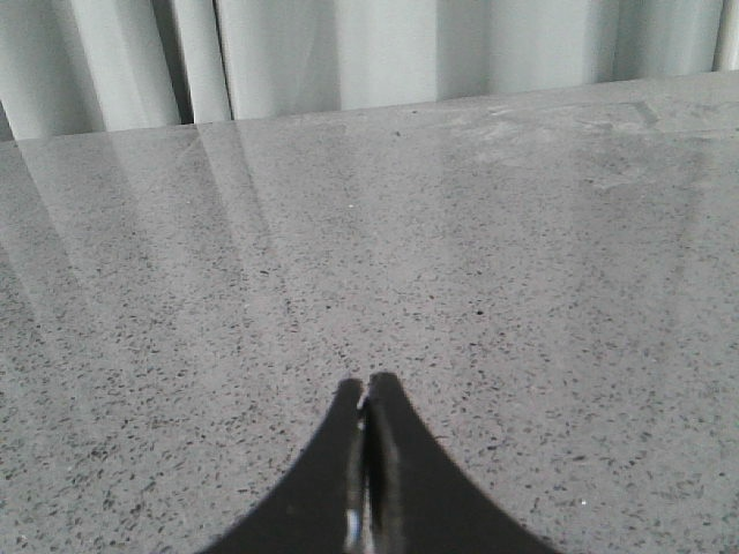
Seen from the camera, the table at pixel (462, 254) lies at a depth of 33 cm.
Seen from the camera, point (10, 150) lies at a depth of 71 cm.
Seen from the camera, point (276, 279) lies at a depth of 33 cm.
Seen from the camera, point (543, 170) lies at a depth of 43 cm.
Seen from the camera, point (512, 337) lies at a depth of 26 cm.
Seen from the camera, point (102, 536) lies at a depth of 19 cm.
